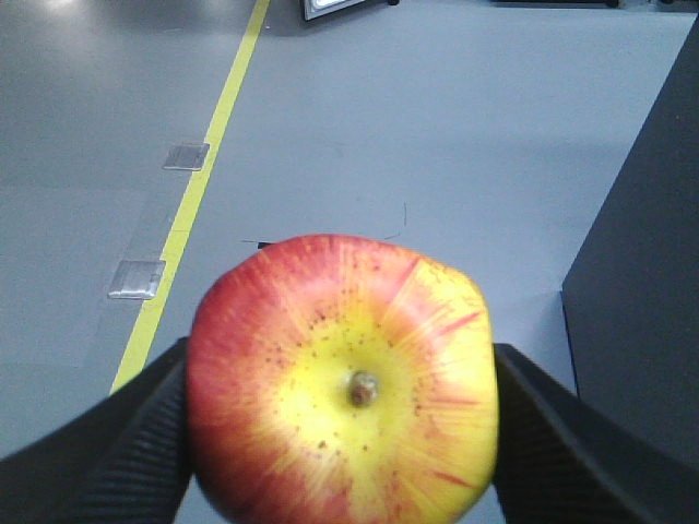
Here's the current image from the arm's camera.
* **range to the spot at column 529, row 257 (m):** 1.35
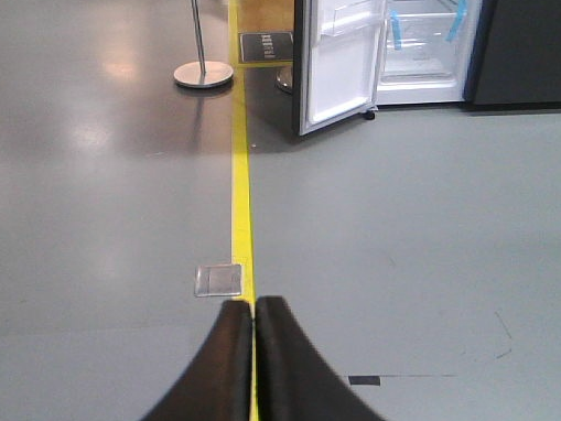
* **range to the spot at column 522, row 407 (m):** 1.12
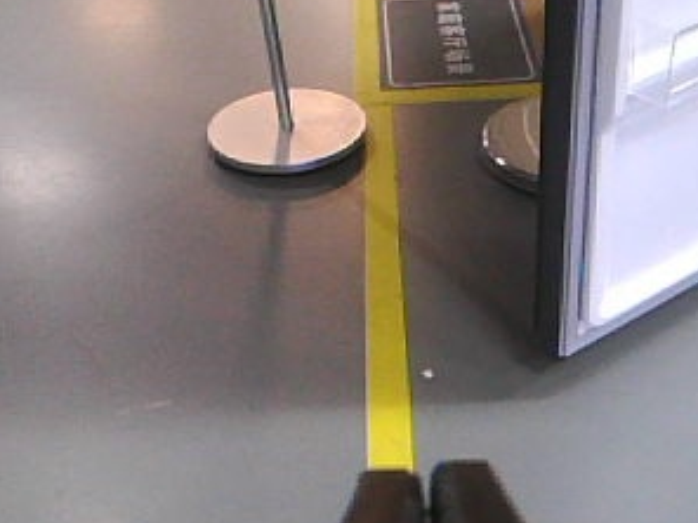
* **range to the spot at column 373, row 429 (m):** 1.41
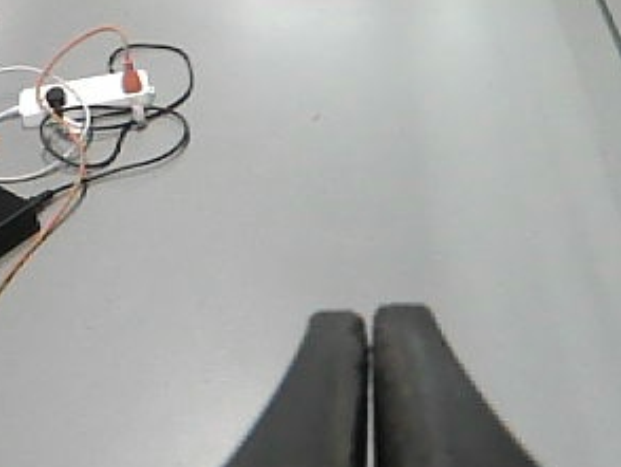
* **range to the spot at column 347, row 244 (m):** 1.48
